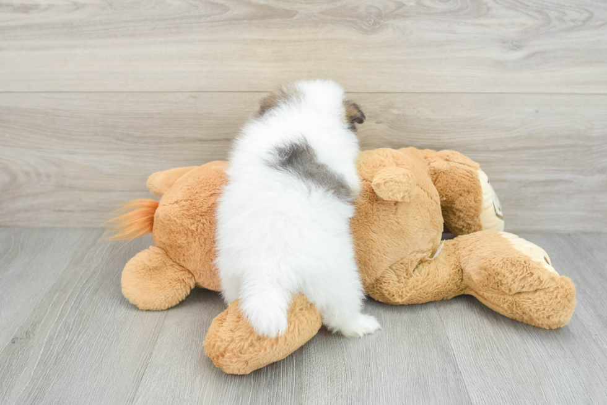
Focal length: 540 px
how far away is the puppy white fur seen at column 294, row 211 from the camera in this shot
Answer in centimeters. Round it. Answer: 52 cm
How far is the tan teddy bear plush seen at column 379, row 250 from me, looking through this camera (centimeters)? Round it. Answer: 60 cm
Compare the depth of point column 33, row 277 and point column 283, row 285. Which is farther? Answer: point column 33, row 277
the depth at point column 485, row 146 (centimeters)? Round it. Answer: 73 cm
